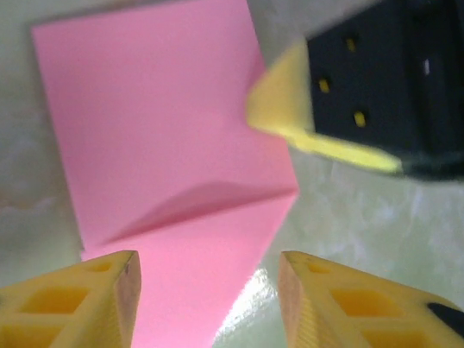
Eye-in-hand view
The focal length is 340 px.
L/R offset to the pink paper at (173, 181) from the tips? Measure in inches. 0.7 left
By how much should the gripper move forward to bring its tips level with the pink paper? Measure in inches. Leave out the unit. 2.4
